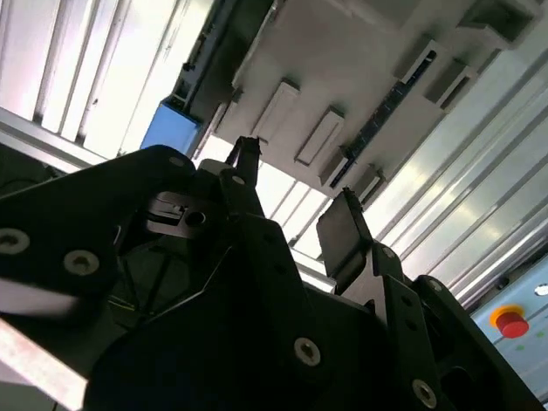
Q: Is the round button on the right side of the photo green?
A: No, the round button on the right is red.
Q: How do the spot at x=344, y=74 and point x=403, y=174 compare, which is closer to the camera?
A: spot at x=344, y=74
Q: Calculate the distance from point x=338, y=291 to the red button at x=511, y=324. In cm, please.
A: 36.2
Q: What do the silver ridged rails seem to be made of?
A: Metal, likely aluminium
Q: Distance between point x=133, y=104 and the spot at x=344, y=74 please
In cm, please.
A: 18.9
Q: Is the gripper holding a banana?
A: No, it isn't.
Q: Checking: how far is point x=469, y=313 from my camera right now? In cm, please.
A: 43.1
